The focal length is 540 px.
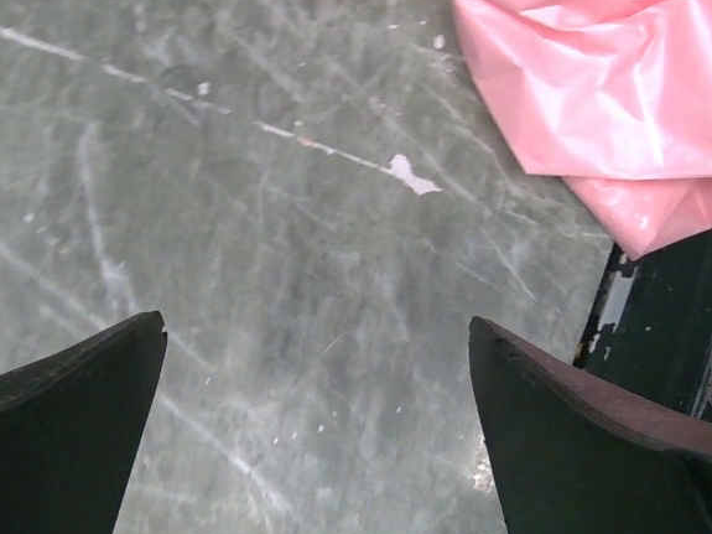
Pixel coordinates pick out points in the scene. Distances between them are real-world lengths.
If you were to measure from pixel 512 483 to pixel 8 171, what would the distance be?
0.325 m

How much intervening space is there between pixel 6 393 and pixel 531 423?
0.310 ft

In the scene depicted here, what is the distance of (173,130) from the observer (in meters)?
0.312

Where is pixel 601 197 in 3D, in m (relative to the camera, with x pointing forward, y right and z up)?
(0.289, 0.131, 0.037)

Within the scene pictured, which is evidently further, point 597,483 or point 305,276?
point 305,276

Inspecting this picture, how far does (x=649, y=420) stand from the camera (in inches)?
3.16

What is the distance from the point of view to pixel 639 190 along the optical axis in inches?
11.18

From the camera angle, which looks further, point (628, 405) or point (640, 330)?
point (640, 330)

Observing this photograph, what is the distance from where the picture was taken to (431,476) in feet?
0.969

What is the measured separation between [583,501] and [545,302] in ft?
0.769

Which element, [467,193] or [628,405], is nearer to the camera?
[628,405]

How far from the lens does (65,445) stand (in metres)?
0.095

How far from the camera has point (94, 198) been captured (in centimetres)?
30.7

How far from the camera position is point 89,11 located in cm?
31.8

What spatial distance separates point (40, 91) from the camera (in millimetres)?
313

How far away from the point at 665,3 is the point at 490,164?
0.109 metres

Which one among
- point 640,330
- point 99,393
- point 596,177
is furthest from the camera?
point 640,330

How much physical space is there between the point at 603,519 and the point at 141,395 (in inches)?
4.19

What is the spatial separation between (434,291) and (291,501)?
5.52 inches

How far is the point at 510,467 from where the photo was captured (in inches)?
4.57

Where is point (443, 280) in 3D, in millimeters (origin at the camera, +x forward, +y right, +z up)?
(305, 50, -8)

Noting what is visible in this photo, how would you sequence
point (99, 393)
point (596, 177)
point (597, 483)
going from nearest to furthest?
point (597, 483), point (99, 393), point (596, 177)

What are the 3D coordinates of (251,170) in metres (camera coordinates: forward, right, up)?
(0.310, -0.061, 0.056)
